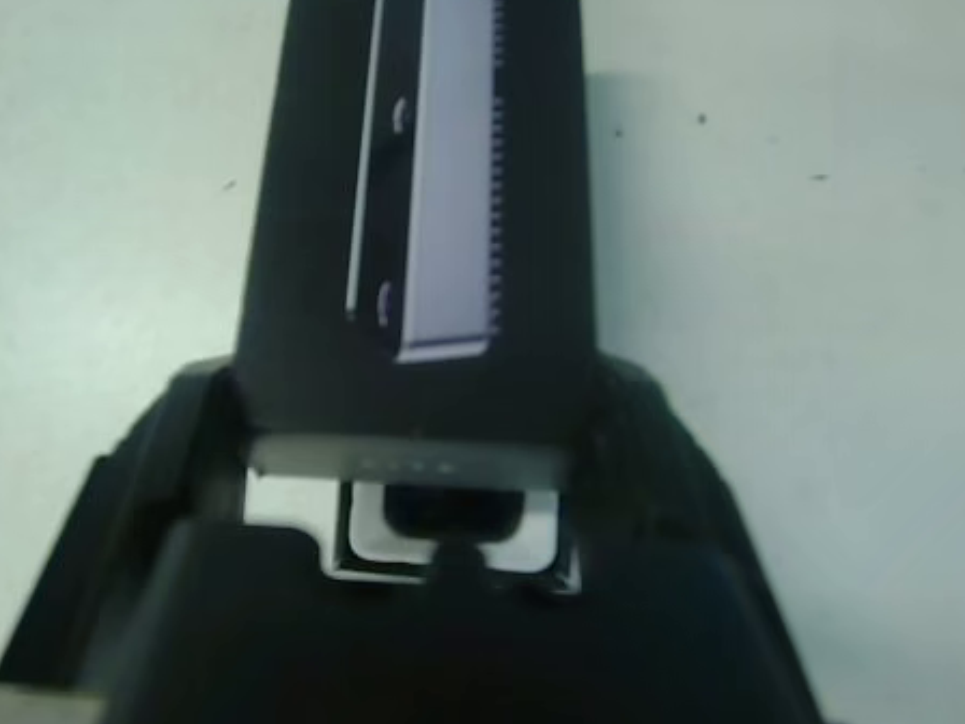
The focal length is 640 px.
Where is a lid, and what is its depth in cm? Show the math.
Pixel: (421, 158)
Edge pixels: (262, 188), (587, 199)
Size in the image = √((587 - 262)² + (199 - 188)²) = 325 px
Actual size ≈ 5.2 cm
Depth = focal length × actual size / size in the image = 640 × 5.2 / 325 = 10.2 cm
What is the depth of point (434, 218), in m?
0.100
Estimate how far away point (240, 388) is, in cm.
9.5
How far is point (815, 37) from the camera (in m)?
0.160
